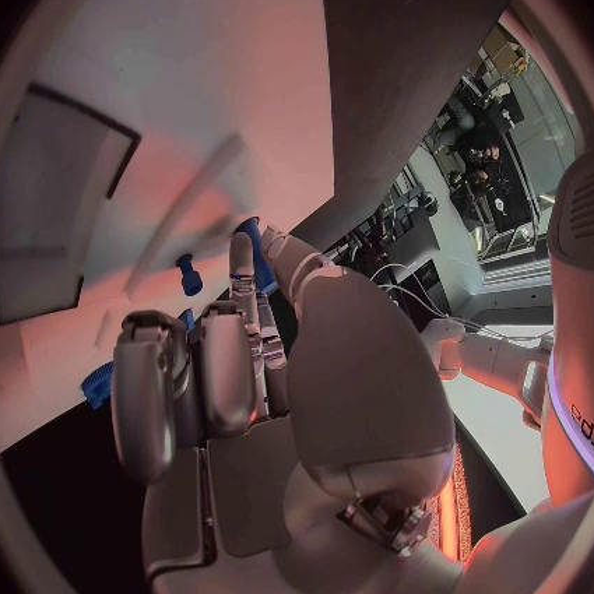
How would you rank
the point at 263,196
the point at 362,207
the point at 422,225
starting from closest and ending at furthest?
the point at 263,196 < the point at 362,207 < the point at 422,225

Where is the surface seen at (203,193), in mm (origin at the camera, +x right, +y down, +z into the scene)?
(-45, -40, 79)

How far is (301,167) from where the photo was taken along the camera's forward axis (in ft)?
0.406

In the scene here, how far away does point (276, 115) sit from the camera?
0.239 feet

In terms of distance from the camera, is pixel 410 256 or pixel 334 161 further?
pixel 410 256

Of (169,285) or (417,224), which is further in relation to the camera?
(417,224)

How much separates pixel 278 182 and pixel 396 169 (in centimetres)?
27.7

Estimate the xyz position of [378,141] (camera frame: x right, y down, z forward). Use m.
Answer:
(0.082, -0.129, 0.159)

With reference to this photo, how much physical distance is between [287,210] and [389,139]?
0.435 feet

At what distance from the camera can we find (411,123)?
154 mm

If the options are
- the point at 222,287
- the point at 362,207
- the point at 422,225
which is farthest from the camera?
the point at 422,225

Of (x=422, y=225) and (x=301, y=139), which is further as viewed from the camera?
(x=422, y=225)

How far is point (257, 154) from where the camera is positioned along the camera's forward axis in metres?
0.087

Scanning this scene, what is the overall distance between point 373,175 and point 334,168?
128mm

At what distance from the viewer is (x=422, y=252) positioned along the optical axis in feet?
4.232

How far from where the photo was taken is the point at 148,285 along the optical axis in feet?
0.336

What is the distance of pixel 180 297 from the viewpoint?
15.2cm

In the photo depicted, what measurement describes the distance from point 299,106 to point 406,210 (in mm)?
1595

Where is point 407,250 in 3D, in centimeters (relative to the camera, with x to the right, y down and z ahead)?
(88.7, -30.5, 134.6)

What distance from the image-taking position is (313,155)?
0.120m

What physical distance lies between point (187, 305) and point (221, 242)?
0.291 feet

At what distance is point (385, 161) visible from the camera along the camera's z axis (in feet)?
0.721

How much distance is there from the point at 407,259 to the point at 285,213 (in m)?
1.497
